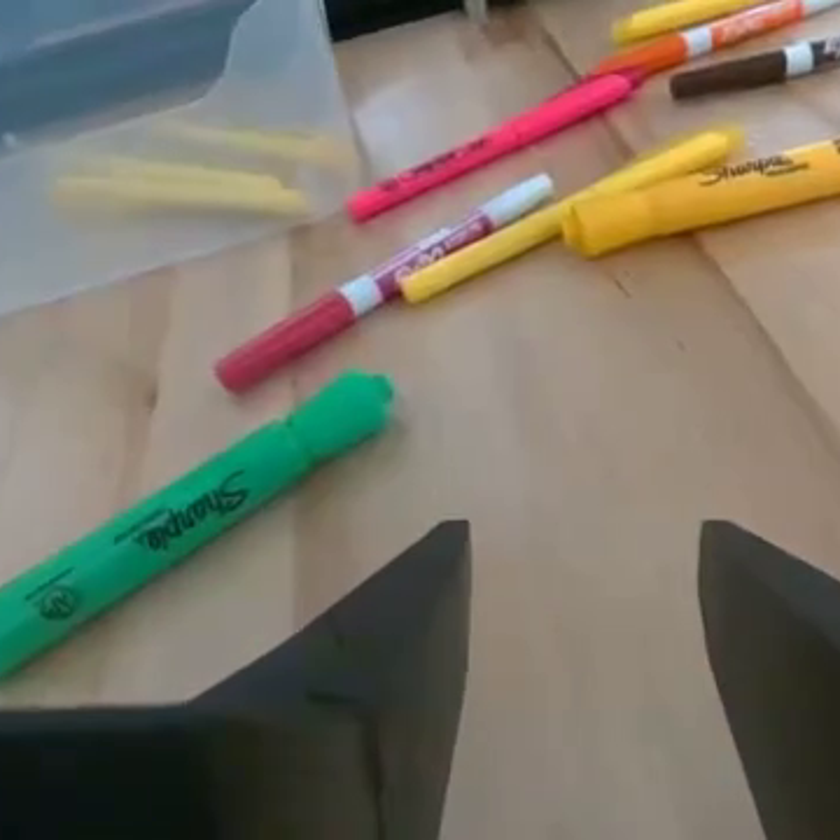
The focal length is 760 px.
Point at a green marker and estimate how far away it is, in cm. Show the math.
Pixel: (164, 526)
Opposite edges: (147, 495), (185, 557)
Size in pixels = sqrt((185 - 147)^2 + (557 - 495)^2) = 73 px
Physical size ≈ 1.8 cm
Distance from the camera = focal length * physical size / size in pixels = 760 * 1.8 / 73 = 18.7 cm
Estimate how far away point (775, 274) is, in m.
0.23
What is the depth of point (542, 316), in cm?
23.7
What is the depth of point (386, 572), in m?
0.08
